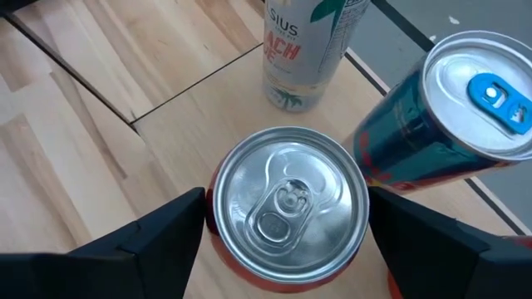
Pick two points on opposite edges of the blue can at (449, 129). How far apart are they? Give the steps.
True span ≈ 5.0 cm
Opposite edges: (428, 52), (462, 176)
Span in the image = √((462 - 428)² + (176 - 52)²) = 129 px
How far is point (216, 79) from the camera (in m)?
0.25
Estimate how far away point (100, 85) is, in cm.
29.1
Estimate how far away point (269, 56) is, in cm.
18.5
